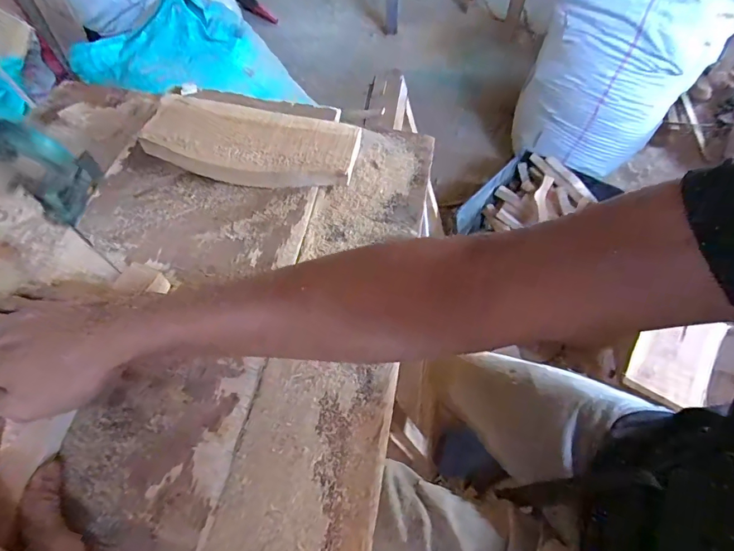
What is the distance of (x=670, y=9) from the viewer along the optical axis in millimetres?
1016

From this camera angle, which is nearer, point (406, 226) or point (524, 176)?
point (406, 226)

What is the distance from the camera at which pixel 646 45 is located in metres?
1.087

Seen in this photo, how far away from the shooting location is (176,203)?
0.454 m

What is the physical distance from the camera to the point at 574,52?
3.887 feet

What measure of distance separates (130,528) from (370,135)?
0.458 m

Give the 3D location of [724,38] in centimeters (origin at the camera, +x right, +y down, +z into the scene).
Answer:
(91.4, -60.5, 106.4)

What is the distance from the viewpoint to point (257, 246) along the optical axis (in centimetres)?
42.5

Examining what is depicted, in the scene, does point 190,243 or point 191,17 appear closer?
point 190,243

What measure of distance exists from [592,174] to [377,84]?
32.46 inches

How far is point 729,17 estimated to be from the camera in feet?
3.429

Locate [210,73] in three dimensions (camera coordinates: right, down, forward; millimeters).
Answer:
(-428, -554, 1141)

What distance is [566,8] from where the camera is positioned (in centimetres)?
110.9

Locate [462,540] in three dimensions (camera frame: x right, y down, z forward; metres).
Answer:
(0.111, 0.308, 0.483)

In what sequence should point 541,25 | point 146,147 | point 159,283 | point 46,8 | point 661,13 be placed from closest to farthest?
point 159,283
point 146,147
point 661,13
point 46,8
point 541,25

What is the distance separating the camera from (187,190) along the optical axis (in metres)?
0.465

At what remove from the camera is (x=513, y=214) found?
4.349 feet

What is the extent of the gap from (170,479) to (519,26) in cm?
245.7

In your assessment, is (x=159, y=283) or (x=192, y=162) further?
(x=192, y=162)

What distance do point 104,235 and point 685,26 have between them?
135.8cm

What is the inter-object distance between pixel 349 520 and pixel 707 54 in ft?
4.675

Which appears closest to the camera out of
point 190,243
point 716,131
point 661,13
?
point 190,243

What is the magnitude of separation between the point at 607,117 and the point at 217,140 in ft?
4.046
